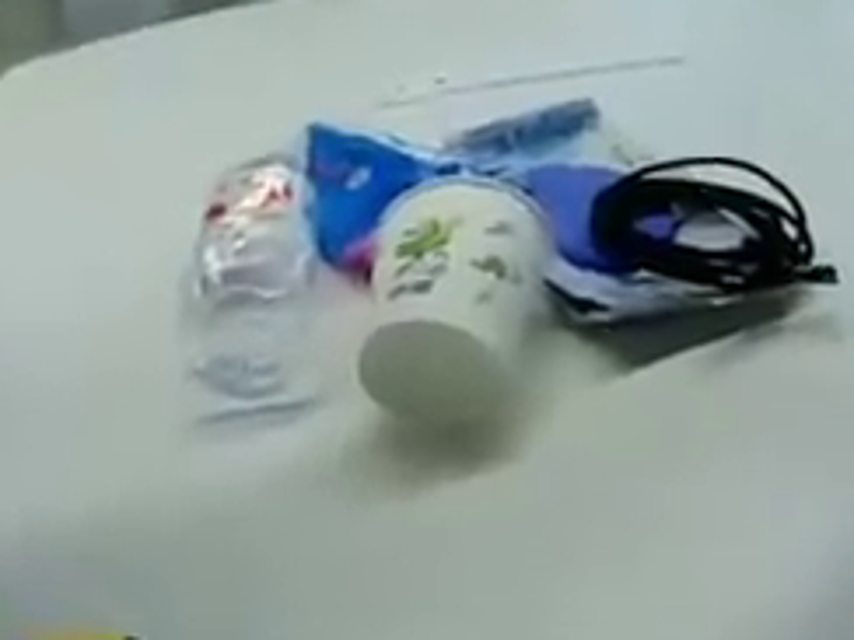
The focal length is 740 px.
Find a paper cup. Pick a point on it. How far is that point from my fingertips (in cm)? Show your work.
Where the fingertips would meet: at (496, 604), depth ≈ 12.4 cm
Paper cup: at (463, 246), depth ≈ 26.2 cm
Ahead = object depth − fingertip depth = 26.2 − 12.4 = 13.8 cm
Right of the fingertips ≈ -1.4 cm
Down from the fingertips ≈ -7.6 cm
Total distance = √(ahead² + right² + down²) = √(13.8² + (-1.4)² + (-7.6)²) = 15.8 cm
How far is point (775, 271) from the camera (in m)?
0.310
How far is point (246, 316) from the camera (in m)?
0.328
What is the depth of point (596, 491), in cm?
24.5
